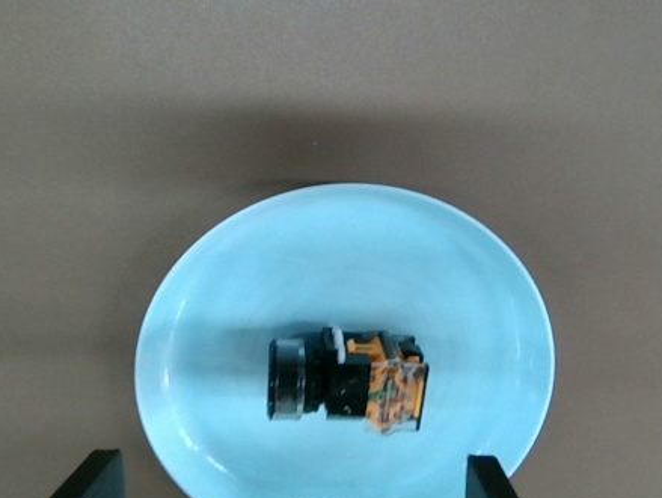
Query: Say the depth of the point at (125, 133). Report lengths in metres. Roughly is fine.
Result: Around 0.24 metres
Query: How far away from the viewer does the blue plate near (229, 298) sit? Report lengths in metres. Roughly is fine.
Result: Around 0.26 metres
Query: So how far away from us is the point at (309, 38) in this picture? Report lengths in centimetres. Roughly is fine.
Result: Around 23 centimetres
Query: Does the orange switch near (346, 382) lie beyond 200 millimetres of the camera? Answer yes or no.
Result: Yes
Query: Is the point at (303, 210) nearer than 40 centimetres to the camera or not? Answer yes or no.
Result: Yes
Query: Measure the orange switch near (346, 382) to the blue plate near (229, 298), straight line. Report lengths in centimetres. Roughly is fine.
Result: Around 6 centimetres
